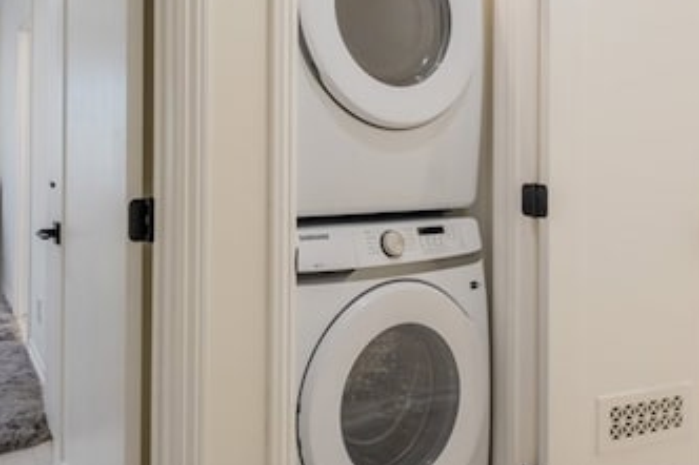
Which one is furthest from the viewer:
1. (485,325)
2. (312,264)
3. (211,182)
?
(485,325)

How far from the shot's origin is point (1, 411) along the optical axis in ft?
9.67

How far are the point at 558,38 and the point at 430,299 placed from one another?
76cm

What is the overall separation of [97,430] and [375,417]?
66 cm

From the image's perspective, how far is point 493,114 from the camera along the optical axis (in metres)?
1.80

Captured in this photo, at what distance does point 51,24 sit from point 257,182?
1.61m

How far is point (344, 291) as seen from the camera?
155 cm

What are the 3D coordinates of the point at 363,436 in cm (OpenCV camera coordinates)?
(4, 49, 167)

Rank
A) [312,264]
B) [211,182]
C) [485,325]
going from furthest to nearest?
1. [485,325]
2. [312,264]
3. [211,182]

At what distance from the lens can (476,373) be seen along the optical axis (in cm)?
179

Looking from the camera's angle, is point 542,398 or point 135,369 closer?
point 135,369

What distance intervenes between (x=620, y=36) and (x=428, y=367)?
1038 millimetres

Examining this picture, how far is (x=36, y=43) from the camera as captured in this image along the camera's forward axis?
3.29 m

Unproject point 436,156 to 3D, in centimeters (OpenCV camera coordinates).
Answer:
(23, -20, 170)

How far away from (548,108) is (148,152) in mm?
1000

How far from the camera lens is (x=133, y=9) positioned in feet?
4.22

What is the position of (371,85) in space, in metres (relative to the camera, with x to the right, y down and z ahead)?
(0.05, -0.36, 1.54)

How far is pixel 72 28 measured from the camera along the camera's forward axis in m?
1.78

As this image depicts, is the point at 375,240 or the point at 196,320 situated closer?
the point at 196,320

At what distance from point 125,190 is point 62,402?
39.4 inches

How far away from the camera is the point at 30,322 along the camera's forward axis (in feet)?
12.3

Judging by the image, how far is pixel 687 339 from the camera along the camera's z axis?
191 centimetres

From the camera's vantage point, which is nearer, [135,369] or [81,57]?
[135,369]
